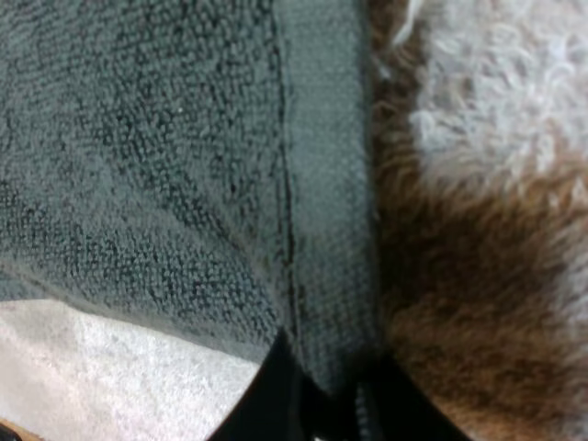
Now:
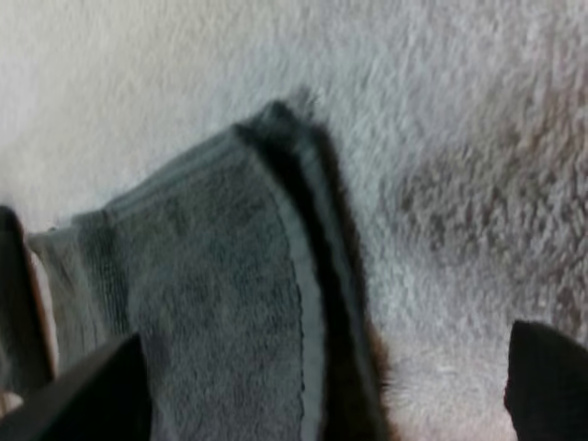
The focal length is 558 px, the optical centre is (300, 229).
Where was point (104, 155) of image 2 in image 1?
out of view
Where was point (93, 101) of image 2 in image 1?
out of view
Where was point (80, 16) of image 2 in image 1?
out of view
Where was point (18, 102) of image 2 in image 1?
out of view
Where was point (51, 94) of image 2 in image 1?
out of view
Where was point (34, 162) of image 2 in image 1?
out of view
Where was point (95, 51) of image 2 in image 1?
out of view
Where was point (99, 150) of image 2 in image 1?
out of view
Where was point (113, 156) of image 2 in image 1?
out of view
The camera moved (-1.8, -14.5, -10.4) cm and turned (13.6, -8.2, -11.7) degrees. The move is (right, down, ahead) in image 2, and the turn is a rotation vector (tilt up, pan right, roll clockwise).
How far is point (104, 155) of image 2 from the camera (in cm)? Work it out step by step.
Match in image 1: out of view, so can't triangulate
Depth ≈ 31.5 cm
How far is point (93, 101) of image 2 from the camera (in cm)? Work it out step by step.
Match in image 1: out of view, so can't triangulate
Depth ≈ 31.3 cm
